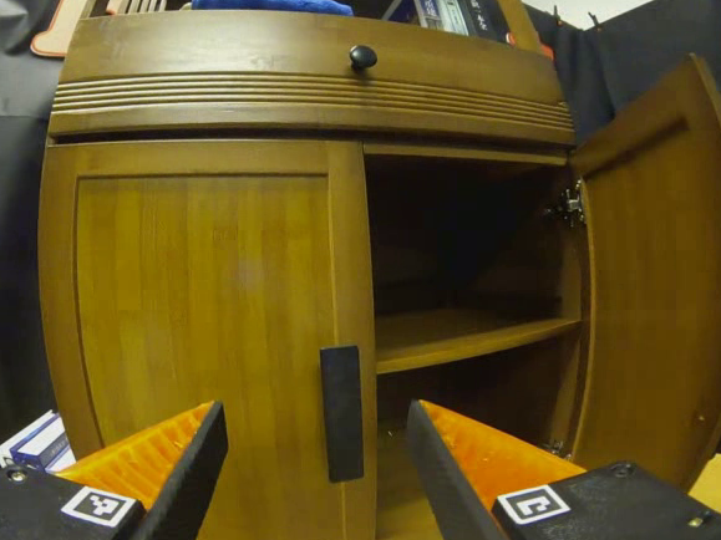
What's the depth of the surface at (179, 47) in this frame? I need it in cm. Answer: Maybe 25.6 centimetres.
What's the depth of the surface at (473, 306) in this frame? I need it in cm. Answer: Maybe 62.4 centimetres.
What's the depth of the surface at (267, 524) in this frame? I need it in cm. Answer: Maybe 29.1 centimetres.
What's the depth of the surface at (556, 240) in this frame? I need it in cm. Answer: Maybe 43.3 centimetres.
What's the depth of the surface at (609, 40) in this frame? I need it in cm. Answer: Maybe 92.5 centimetres.
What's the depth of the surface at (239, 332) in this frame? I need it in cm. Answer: Maybe 28.1 centimetres.
